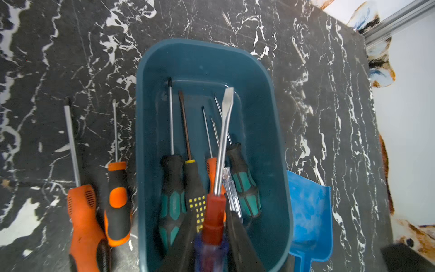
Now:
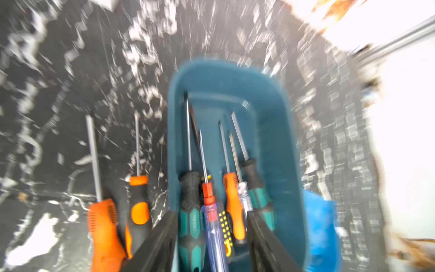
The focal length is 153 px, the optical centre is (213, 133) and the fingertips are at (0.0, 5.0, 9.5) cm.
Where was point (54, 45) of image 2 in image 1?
[28, 36]
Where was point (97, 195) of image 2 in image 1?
[76, 181]
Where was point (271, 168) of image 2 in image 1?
[257, 153]
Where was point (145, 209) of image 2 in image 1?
[122, 194]
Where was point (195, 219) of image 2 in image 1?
[175, 202]
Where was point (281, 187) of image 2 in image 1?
[266, 171]
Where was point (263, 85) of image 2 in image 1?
[244, 62]
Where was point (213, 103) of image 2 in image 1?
[197, 88]
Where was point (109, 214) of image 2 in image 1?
[87, 198]
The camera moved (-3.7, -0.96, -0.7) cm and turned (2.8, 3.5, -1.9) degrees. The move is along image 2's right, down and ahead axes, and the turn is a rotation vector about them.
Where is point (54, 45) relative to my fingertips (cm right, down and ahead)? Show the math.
Match in image 1: (28, 36)
Lens distortion: small
With the camera's turn undone = (28, 36) rotated by (-2.8, -3.5, 1.9) degrees = (13, 33)
Shift in x = 13 - 54 = -41 px
Pixels from centre = 13 - 213 = -200 px
Depth = (focal length * move right - pixels from centre * move ahead) / shift = (153 * (-3.7) - (-200) * (-0.7)) / (-41) = (-566.1 - 140) / (-41) = -706.1 / (-41) = 17.2 cm
Right of the camera ≈ -18.0 cm
Down from the camera ≈ -9.3 cm
From the fingertips = (right, down, depth) - fingertips = (-18.0, -9.3, 17.2) - (0.0, 5.0, 9.5) = (-18.0, -14.3, 7.7) cm
Between the fingers? no
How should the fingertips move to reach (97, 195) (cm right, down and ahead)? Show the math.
Match in image 1: (76, 181)
Lens distortion: small
With the camera's turn undone = (76, 181) rotated by (-2.8, -3.5, 1.9) degrees = (54, 187)
Shift in x = 54 - 97 = -43 px
Pixels from centre = 54 - 213 = -159 px
Depth = (focal length * move right - pixels from centre * move ahead) / shift = (153 * (-3.7) - (-159) * (-0.7)) / (-43) = (-566.1 - 111.3) / (-43) = -677.4 / (-43) = 15.8 cm
Right of the camera ≈ -12.0 cm
Down from the camera ≈ 6.0 cm
From the fingertips = (right, down, depth) - fingertips = (-12.0, 6.0, 15.8) - (0.0, 5.0, 9.5) = (-12.0, 1.0, 6.3) cm
Between the fingers? no
